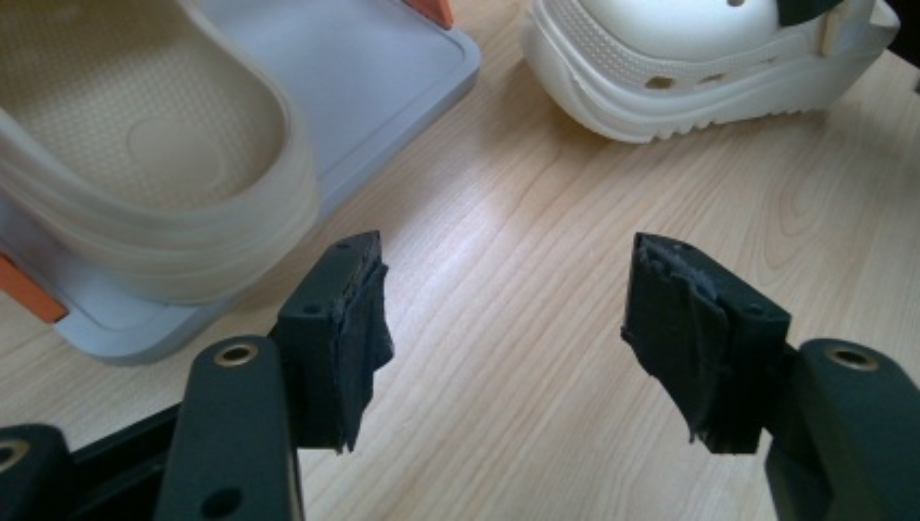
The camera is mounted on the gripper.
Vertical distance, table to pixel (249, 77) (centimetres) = 6.1
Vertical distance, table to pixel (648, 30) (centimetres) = 7.1
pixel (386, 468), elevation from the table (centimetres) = 0.0
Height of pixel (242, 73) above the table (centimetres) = 6.1
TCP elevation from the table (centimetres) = 9.5
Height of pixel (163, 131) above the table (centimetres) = 4.0
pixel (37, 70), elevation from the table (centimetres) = 3.9
